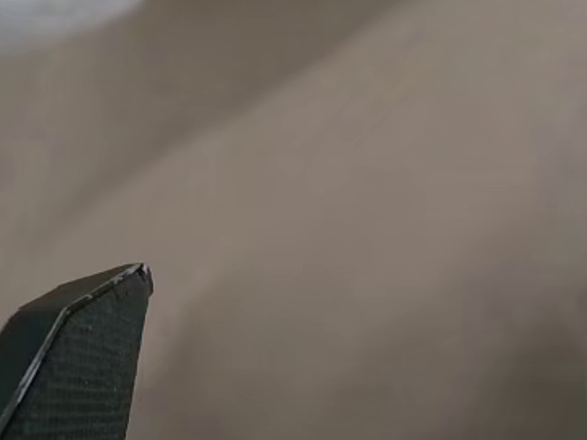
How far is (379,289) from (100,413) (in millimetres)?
55

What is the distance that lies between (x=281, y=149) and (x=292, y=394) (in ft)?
0.212

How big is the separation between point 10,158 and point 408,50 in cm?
10.6

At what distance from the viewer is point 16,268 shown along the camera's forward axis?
0.149m

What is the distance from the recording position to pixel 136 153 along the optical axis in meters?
0.159

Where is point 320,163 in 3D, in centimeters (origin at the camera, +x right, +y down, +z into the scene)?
(0.6, -1.3, 14.4)

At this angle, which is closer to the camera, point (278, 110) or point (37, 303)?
point (37, 303)

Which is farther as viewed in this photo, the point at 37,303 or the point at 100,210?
the point at 100,210

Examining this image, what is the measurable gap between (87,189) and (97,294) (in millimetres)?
79

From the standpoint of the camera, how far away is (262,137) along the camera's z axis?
15.3 centimetres

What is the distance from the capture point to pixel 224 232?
13.7cm

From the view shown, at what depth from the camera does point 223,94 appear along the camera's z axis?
0.164 m

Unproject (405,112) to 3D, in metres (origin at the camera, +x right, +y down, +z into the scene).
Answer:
(0.026, -0.025, 0.147)

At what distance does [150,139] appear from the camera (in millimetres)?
161

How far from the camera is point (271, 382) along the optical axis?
0.345 feet

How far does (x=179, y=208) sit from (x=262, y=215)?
0.021 m

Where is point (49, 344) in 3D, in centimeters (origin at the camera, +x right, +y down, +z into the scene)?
(-2.6, 1.3, 6.9)

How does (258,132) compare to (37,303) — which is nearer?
(37,303)

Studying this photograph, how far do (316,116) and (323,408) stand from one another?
0.076m

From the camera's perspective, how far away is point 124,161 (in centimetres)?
15.9

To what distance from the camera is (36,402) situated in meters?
0.065
